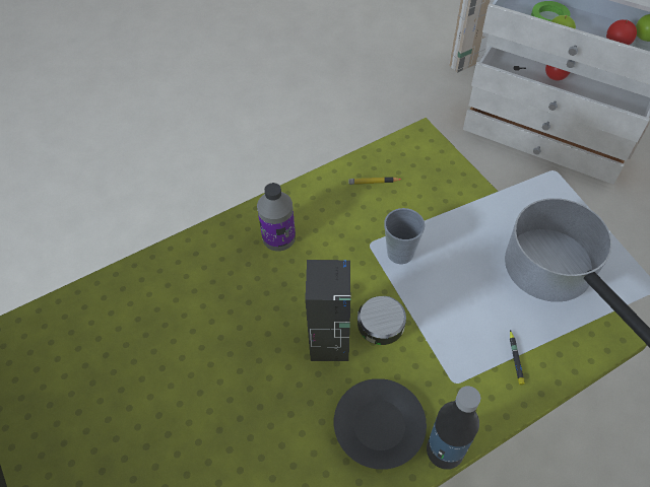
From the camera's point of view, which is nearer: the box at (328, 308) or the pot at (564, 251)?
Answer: the box
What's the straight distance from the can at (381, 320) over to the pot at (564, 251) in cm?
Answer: 39.6 centimeters
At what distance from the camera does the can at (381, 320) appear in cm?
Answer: 113.3 centimeters
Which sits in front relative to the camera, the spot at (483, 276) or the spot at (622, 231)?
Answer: the spot at (483, 276)
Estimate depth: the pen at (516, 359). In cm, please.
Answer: 111.3 centimeters
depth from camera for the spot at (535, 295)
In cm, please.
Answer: 118.7 centimeters
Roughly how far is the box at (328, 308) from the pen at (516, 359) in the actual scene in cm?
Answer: 36.7 centimeters
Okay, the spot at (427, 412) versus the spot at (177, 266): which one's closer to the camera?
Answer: the spot at (427, 412)
